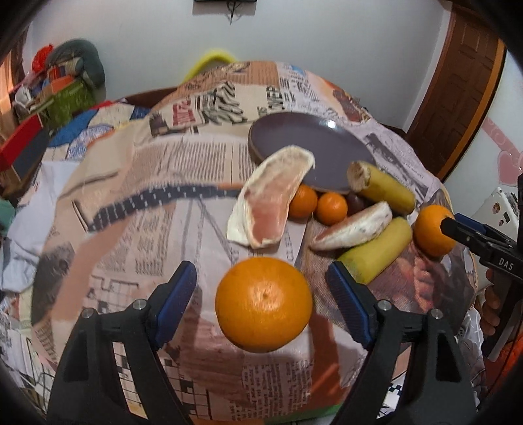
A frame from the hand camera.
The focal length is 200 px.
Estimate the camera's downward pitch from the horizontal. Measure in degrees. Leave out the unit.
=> 50
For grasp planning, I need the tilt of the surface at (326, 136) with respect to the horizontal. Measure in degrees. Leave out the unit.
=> 14
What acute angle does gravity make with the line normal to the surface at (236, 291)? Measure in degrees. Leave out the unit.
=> 32
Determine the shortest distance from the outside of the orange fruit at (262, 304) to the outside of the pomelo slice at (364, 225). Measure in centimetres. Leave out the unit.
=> 5.0
